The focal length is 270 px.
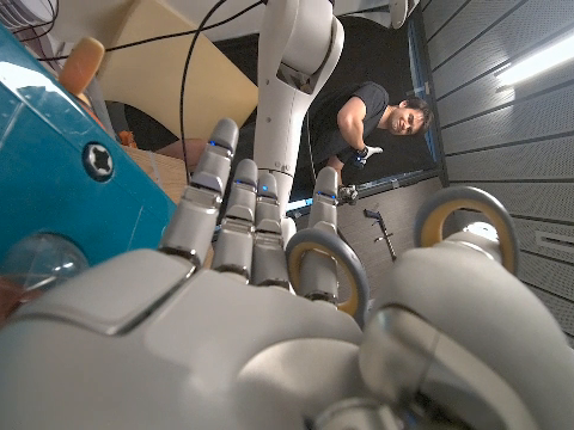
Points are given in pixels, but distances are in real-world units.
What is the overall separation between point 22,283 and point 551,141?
1758 millimetres

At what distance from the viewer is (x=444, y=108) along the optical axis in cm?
189.4

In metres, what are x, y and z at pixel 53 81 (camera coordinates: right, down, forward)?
(-0.126, -0.067, 0.165)

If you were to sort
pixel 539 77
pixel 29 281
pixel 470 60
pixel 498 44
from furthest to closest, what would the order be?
pixel 470 60, pixel 498 44, pixel 539 77, pixel 29 281

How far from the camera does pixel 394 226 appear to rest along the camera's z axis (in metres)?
1.969

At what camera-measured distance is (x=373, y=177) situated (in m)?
2.034

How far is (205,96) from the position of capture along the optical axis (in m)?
1.780

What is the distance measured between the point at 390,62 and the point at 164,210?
2265 mm

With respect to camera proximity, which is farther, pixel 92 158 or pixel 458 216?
pixel 458 216

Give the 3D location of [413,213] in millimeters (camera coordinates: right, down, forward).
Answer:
(994, -12, 1981)

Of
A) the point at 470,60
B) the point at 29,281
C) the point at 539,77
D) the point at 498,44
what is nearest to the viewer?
the point at 29,281

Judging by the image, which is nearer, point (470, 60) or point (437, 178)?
point (470, 60)

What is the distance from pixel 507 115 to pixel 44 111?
187.1 centimetres

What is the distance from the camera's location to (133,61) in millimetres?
1558

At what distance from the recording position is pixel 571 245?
1.142 metres

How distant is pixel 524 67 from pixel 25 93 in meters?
1.780

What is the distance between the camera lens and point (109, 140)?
0.653 feet

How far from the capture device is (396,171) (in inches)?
79.95

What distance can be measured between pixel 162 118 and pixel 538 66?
210.4cm

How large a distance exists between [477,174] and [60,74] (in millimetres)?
2084

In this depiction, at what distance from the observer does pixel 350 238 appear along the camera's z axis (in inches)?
77.36

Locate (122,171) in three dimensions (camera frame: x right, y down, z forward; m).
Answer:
(-0.116, -0.029, 0.208)

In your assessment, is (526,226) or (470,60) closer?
(526,226)
